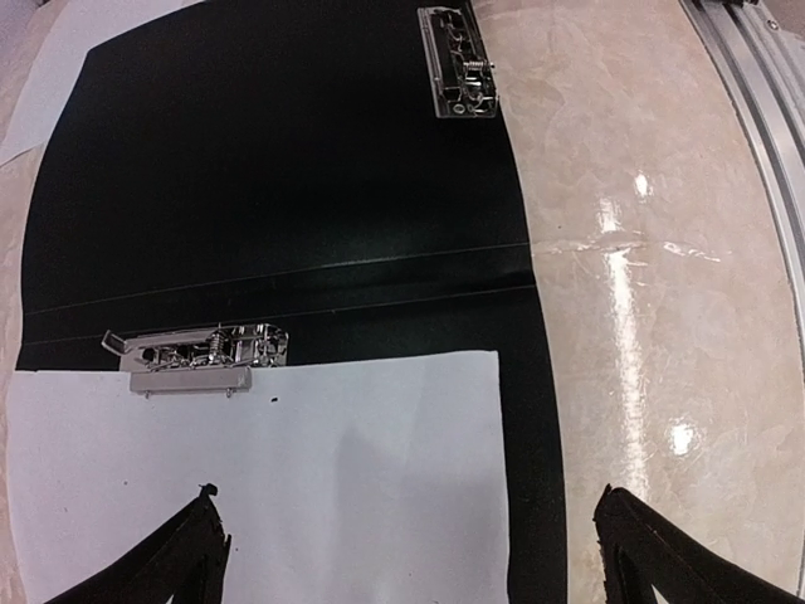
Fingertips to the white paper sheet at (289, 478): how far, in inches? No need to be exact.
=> The gap is 4 inches.
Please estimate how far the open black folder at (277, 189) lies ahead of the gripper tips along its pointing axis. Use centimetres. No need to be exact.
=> 15 centimetres.
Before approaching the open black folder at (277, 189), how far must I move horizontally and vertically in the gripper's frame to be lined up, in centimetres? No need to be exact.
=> It's 6 centimetres left and 4 centimetres up.
